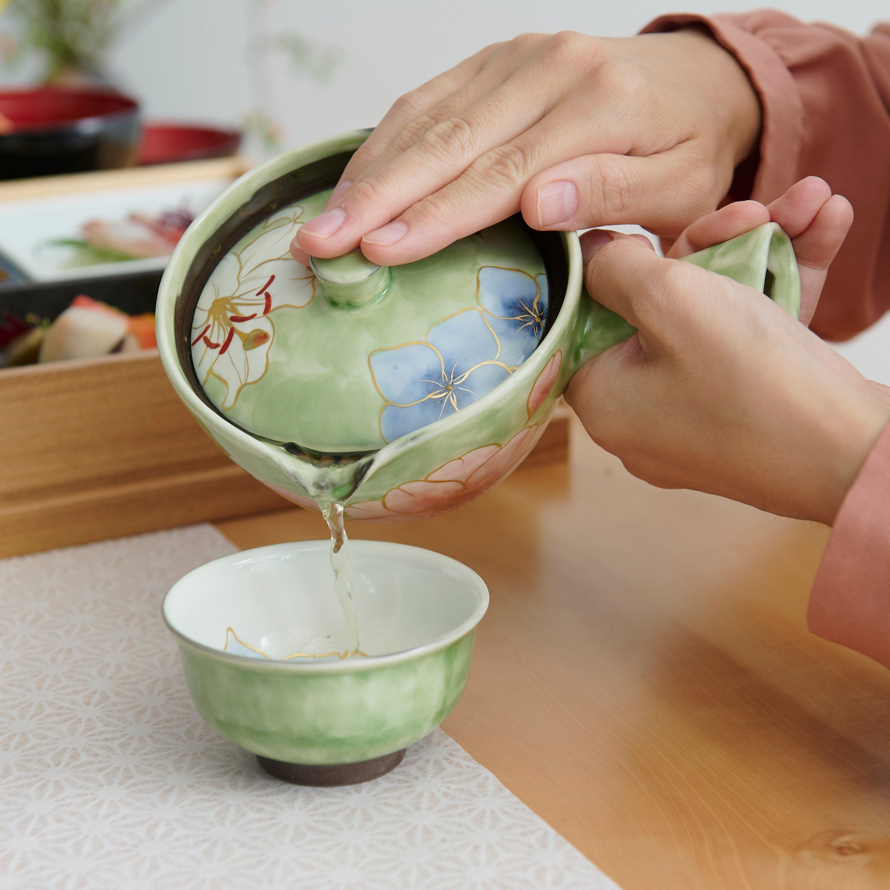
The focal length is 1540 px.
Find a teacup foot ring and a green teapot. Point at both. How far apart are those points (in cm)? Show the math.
Teacup foot ring: pixel (333, 770), depth ≈ 41.6 cm
Green teapot: pixel (388, 344), depth ≈ 41.1 cm
Difference across the image ≈ 11.6 cm
Depth difference = 41.6 - 41.1 = 0.5 cm
Distance = √(difference across the image² + depth difference²) = √(11.6² + 0.5²) = 11.6 cm
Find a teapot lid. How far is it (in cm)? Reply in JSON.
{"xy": [362, 333], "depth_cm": 41.3}
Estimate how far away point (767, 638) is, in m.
0.491
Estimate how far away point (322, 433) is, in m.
0.410
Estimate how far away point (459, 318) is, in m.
0.415
